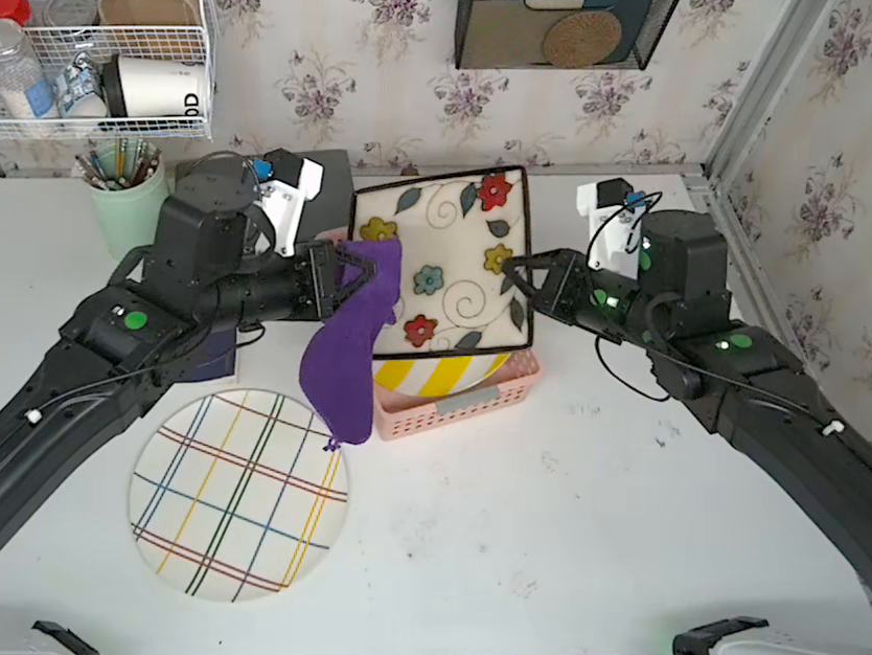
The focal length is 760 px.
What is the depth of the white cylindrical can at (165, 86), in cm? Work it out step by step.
Actual span: about 11.2 cm
Edges: (120, 86), (210, 86)
Span in pixels = 210 - 120 = 90 px
Depth = focal length * actual span / span in pixels = 760 * 11.2 / 90 = 94.6 cm
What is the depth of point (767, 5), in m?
1.05
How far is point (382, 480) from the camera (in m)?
0.91
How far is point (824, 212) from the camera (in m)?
1.04
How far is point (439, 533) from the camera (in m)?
0.87
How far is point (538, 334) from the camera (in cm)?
93.4
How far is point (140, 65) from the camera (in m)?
0.96
